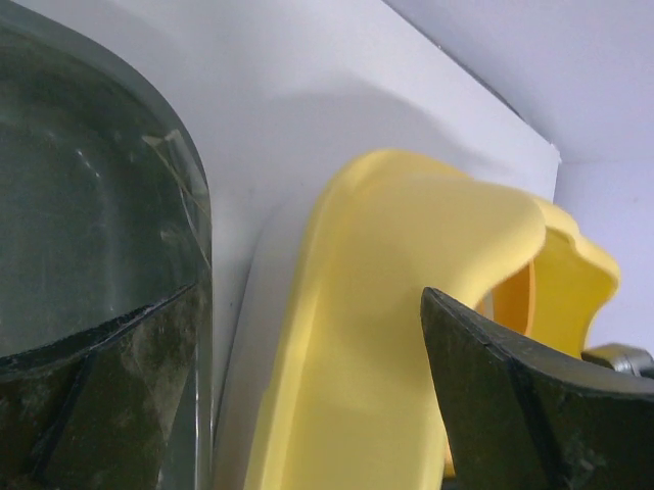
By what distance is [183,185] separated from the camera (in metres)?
0.151

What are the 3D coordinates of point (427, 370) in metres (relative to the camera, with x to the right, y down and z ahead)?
(0.038, 0.045, 0.147)

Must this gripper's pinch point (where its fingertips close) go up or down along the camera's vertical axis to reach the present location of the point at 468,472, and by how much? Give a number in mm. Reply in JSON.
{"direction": "down", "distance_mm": 46}

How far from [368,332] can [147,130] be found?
4.50 inches

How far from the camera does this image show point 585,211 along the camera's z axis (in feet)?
2.114

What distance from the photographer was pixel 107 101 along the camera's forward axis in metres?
0.138

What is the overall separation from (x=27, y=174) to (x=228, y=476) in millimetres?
179

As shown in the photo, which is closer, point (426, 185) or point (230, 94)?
point (426, 185)

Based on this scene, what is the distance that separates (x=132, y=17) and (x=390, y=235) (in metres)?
0.164

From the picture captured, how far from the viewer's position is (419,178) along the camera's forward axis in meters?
0.186

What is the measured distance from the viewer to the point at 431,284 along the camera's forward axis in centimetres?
15.4

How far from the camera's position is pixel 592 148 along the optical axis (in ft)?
1.979

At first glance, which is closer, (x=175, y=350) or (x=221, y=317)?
(x=175, y=350)

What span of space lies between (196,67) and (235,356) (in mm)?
165

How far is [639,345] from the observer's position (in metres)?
0.577

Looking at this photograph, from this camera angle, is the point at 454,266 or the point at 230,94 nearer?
the point at 454,266

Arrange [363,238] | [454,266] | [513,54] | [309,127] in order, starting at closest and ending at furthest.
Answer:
[454,266]
[363,238]
[309,127]
[513,54]

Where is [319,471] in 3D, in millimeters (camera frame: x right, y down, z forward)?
(-3, 94, 166)

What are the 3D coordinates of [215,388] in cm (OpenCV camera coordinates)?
(-6.7, 8.5, 24.1)

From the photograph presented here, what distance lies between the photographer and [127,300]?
0.192 metres

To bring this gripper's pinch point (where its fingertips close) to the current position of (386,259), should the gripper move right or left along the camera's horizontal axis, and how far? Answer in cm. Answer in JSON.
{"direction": "right", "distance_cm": 2.4}

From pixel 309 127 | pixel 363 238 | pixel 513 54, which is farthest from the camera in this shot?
pixel 513 54

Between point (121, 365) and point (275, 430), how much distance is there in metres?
0.110

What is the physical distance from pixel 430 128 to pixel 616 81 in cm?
21.2

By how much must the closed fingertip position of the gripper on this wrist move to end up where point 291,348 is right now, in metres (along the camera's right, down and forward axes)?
(-0.016, 0.025, 0.024)

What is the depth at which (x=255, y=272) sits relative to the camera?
0.249 metres

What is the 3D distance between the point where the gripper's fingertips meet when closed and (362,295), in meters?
0.024
